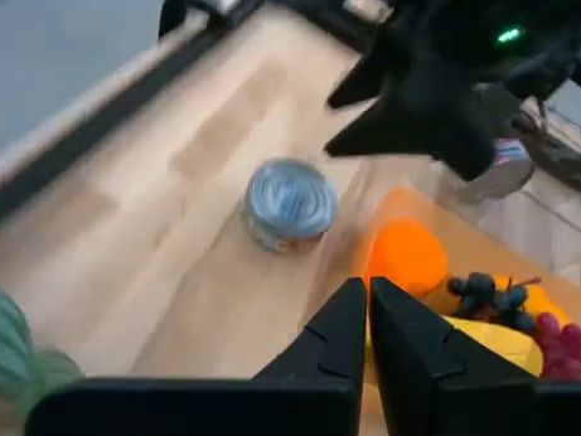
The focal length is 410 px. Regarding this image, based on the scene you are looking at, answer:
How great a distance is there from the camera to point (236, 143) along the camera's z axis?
422 mm

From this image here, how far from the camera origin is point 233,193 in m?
0.389

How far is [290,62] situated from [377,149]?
11.84 inches

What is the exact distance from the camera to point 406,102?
21.5 cm

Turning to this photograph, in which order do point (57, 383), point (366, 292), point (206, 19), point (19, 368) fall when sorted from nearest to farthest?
point (366, 292) < point (19, 368) < point (57, 383) < point (206, 19)

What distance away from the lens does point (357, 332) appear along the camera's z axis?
72mm

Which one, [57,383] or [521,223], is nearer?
[57,383]

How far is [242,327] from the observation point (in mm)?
325

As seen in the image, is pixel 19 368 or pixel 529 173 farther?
pixel 529 173

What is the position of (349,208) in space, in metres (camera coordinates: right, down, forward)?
(0.063, -0.010, 0.426)

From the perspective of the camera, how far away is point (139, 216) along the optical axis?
34.8 cm

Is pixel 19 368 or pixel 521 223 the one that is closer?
pixel 19 368

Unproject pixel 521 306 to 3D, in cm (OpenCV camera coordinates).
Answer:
(21.0, 8.1, 35.0)

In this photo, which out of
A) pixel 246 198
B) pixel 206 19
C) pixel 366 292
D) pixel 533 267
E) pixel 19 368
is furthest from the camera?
pixel 206 19

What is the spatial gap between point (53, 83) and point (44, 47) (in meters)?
0.177

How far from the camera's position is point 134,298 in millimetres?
312

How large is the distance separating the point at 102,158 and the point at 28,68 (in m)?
1.335

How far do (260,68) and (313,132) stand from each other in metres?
0.106

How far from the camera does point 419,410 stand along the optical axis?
6.5cm

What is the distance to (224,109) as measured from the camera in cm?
44.2

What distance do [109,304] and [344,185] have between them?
0.251m

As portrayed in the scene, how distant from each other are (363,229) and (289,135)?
13.4cm

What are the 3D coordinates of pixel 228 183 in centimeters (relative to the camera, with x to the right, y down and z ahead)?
(-5.7, -3.3, 39.4)
